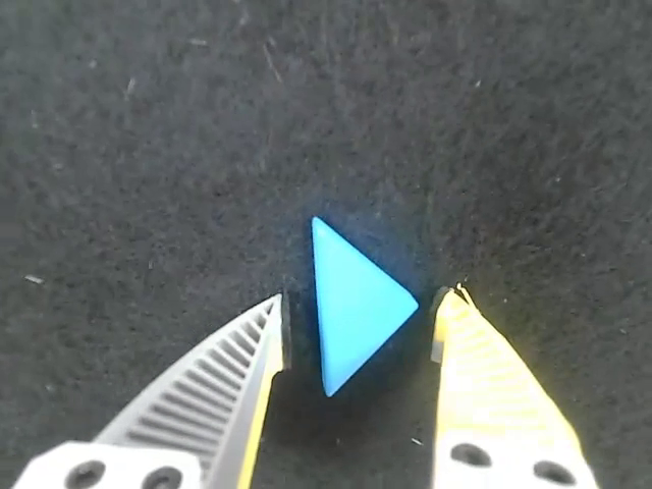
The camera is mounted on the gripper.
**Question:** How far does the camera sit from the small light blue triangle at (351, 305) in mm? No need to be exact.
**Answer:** around 108 millimetres

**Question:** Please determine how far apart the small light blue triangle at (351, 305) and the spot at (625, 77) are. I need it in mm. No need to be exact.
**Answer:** around 78 millimetres

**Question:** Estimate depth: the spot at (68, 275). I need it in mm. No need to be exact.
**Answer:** around 106 millimetres

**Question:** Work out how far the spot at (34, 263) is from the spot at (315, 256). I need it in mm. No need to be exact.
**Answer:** around 63 millimetres

